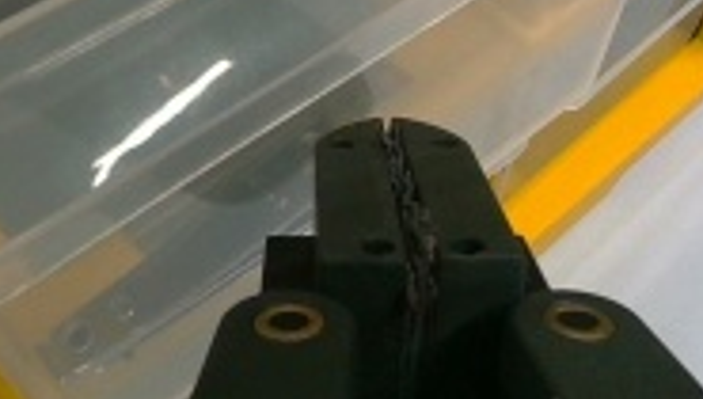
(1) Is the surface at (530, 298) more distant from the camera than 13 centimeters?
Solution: no
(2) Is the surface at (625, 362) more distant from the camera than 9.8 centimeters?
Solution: no
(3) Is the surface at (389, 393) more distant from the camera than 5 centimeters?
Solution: yes
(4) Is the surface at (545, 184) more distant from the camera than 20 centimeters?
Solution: yes
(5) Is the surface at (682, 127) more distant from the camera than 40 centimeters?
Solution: no
